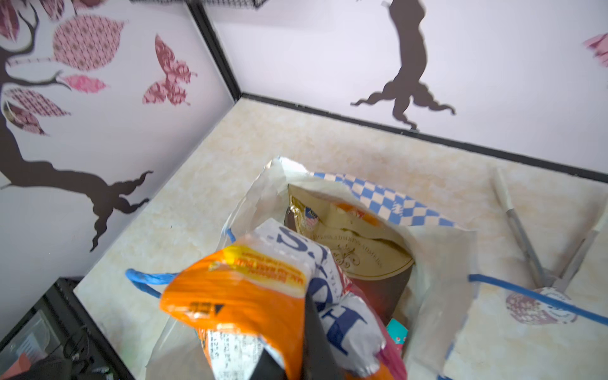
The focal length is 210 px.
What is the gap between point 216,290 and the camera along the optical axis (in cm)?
7.1

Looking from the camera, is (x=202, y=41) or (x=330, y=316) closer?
(x=330, y=316)

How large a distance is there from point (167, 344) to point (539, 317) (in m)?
0.458

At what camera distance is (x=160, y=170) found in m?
0.688

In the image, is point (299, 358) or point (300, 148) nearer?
point (299, 358)

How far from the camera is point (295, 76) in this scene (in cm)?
65.3

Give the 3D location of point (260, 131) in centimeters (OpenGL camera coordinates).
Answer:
(-10.9, 14.2, -67.5)

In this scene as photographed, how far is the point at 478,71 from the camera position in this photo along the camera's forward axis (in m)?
0.423

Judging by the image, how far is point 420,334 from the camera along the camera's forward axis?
0.208 m

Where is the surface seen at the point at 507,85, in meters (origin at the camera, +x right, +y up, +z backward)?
(0.415, 0.172, -0.416)

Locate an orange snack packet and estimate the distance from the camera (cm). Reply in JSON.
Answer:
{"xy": [237, 296], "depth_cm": 6.9}

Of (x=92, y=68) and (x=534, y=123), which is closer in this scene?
(x=534, y=123)

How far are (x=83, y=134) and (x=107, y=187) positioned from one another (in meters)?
0.140

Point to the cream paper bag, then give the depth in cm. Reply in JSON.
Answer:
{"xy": [388, 200], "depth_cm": 23.4}

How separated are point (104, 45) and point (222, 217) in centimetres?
45.9

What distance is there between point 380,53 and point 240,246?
544 mm

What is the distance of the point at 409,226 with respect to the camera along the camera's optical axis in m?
0.218

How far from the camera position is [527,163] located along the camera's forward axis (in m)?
0.463

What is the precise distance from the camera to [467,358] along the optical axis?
1.030ft
